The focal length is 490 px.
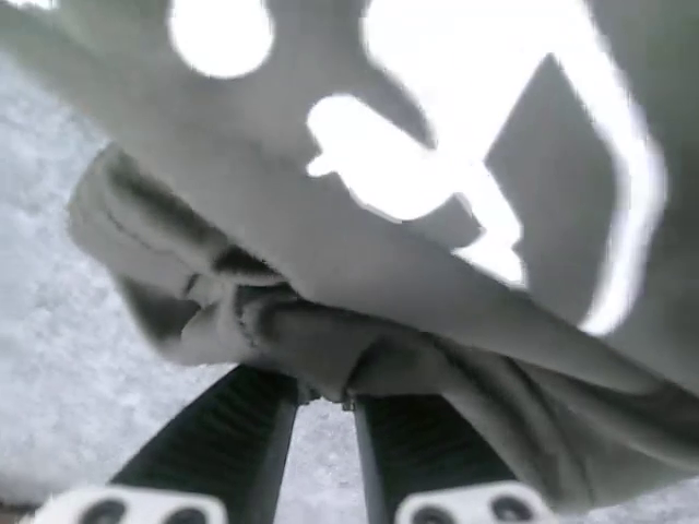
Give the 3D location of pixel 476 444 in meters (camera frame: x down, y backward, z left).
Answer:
(0.033, -0.090, -0.021)

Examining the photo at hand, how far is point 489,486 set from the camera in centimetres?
7.9

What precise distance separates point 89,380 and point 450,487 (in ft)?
0.387

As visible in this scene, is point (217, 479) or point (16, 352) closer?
point (217, 479)

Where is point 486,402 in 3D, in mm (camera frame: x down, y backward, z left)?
(31, -109, -28)

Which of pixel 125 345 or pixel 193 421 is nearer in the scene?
pixel 193 421

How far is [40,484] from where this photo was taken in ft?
0.672

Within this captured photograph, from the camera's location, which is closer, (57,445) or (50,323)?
(50,323)

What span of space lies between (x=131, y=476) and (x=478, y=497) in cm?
5.5

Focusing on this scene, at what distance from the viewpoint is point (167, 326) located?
0.383 ft

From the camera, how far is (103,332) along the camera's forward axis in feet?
0.435

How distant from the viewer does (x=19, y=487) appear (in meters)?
0.212

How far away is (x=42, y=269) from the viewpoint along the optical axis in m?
0.121

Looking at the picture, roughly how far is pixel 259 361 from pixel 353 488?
0.251 feet

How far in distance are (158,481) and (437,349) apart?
0.061m

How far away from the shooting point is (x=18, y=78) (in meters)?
0.091

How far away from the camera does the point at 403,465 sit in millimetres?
87
